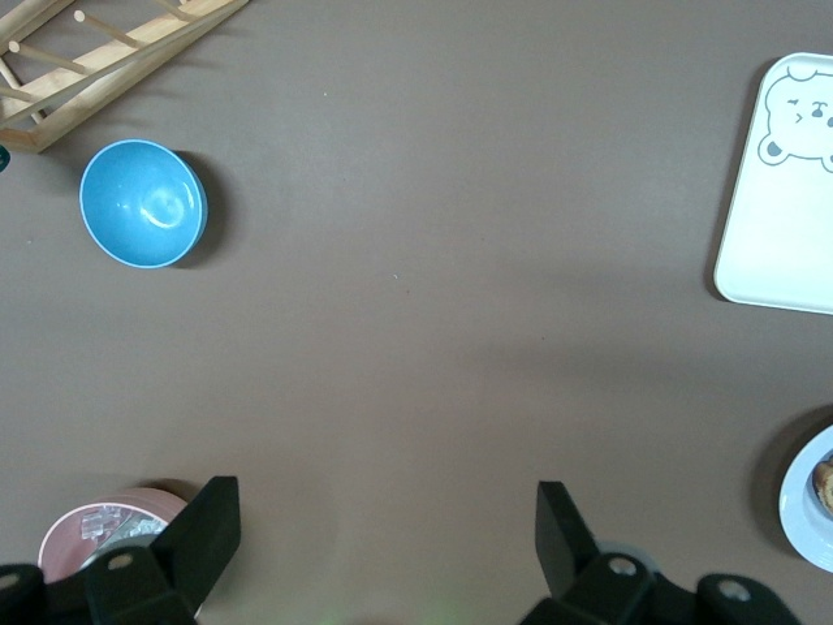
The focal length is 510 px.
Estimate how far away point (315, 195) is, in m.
0.582
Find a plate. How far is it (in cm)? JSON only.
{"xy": [776, 250], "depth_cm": 57.3}
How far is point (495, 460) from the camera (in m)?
0.639
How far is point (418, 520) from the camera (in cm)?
66.0
